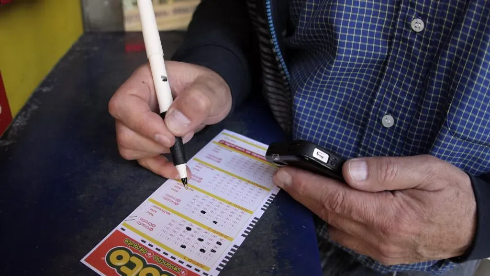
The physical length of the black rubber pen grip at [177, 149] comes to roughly 4 centimetres.
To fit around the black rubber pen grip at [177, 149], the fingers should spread 1 centimetre.
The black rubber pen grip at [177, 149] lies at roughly 36 centimetres from the camera.
